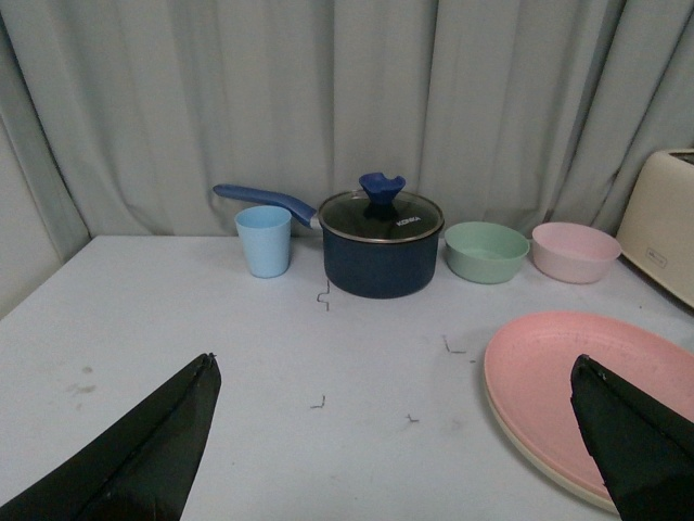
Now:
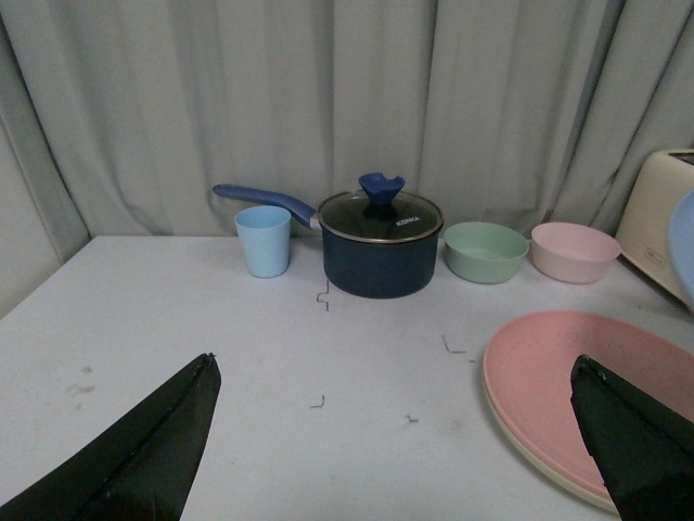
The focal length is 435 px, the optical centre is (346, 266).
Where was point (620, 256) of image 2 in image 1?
[621, 256]
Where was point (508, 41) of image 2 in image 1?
[508, 41]
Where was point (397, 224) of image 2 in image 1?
[397, 224]
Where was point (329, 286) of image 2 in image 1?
[329, 286]
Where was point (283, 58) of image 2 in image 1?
[284, 57]
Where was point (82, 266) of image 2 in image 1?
[83, 266]
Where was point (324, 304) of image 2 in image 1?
[325, 304]
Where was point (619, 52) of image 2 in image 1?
[620, 52]
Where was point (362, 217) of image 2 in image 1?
[363, 217]
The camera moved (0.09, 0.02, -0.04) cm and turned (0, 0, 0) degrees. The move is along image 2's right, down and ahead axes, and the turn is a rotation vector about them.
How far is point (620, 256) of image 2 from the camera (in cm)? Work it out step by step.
Match in image 1: (621, 256)
Lens distortion: small
Without the rotation = (621, 256) rotated by (0, 0, 0) degrees = (621, 256)
Shift in x = 621 - 620 = 1 px, too small to triangulate
Depth by eye ≈ 67.5 cm
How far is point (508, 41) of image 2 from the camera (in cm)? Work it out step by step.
Match in image 1: (508, 41)
Lens distortion: small
Without the rotation = (508, 41) rotated by (0, 0, 0) degrees = (508, 41)
Shift in x = 508 - 508 = 0 px, too small to triangulate
Depth by eye ≈ 53.0 cm
